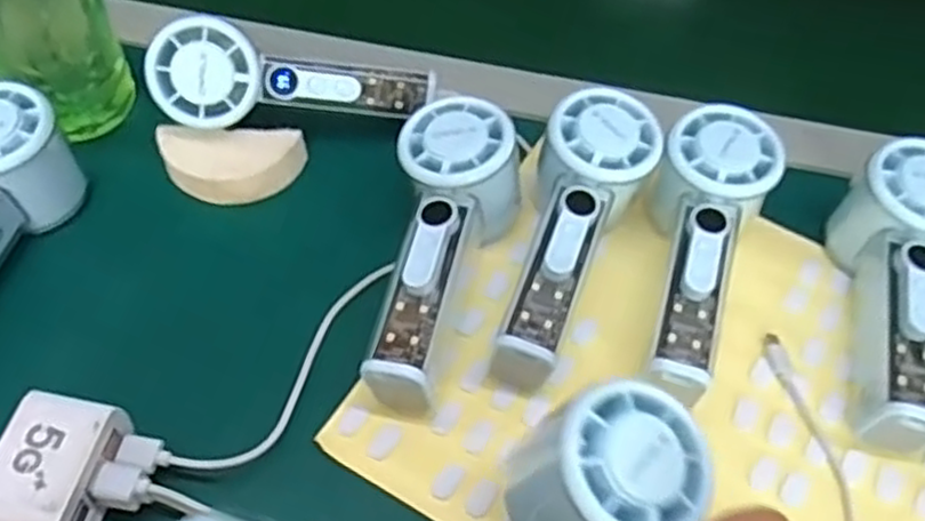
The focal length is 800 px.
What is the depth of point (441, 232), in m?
0.368
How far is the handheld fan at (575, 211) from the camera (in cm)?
40.2
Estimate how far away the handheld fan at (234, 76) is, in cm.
45.2
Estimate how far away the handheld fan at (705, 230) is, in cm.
40.2
